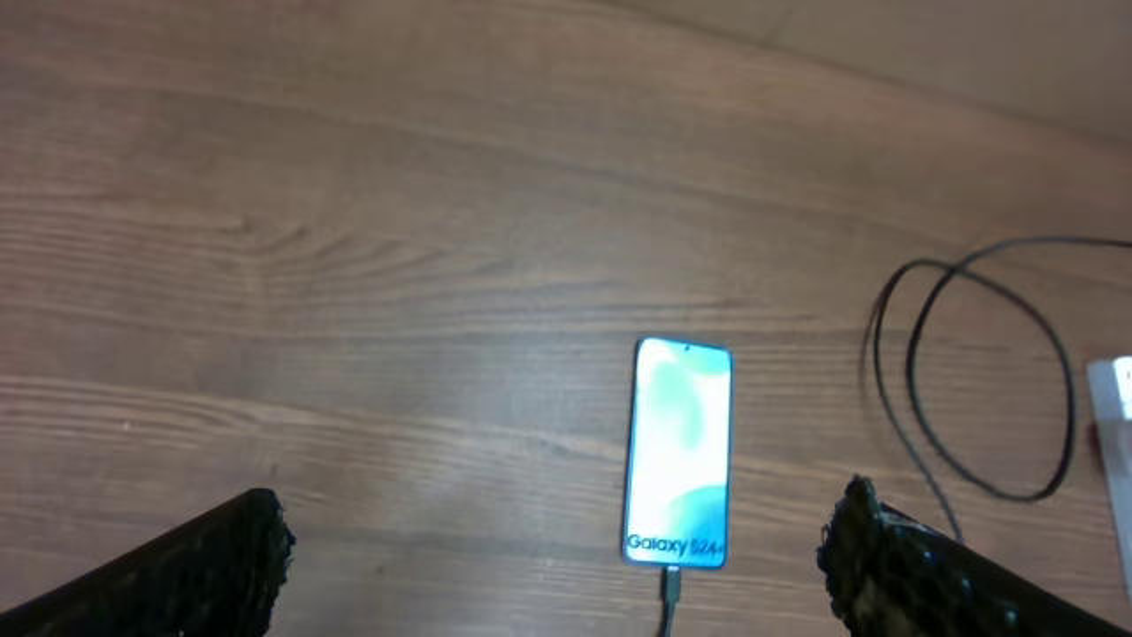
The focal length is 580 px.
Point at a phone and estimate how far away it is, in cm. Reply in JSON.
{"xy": [678, 475], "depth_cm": 41.0}
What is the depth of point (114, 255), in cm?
36.7
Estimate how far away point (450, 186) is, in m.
0.43
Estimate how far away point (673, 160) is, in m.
0.48
